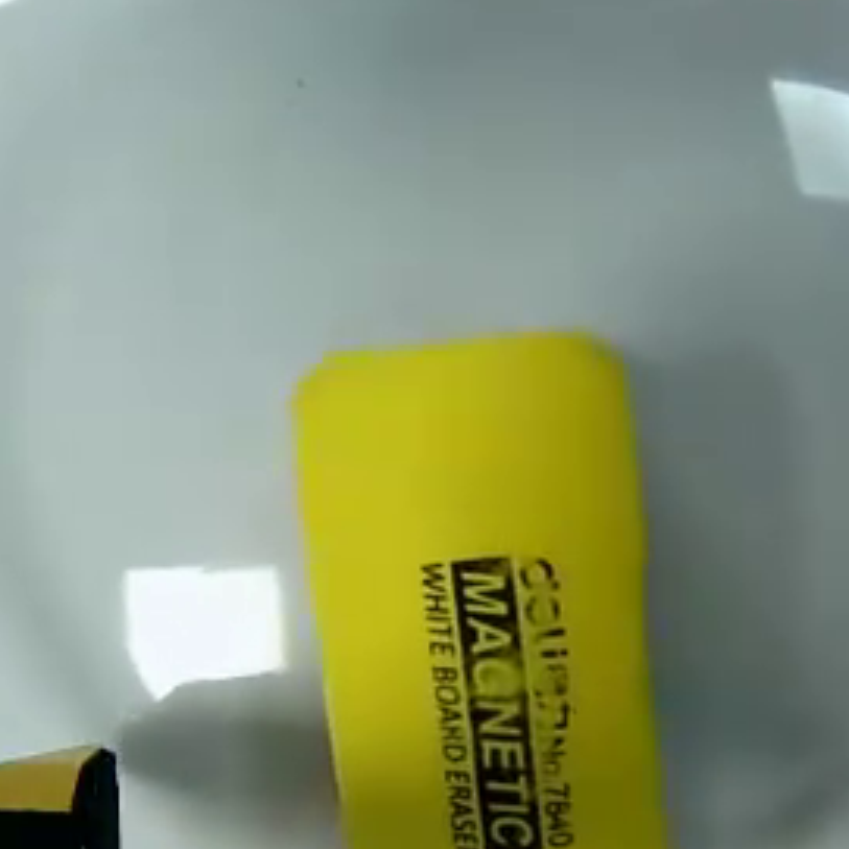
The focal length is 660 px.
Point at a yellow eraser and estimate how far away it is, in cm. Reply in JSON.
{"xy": [468, 471], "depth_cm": 9.3}
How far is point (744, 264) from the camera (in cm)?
12.5
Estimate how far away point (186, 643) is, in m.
0.116
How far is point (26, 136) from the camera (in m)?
0.127
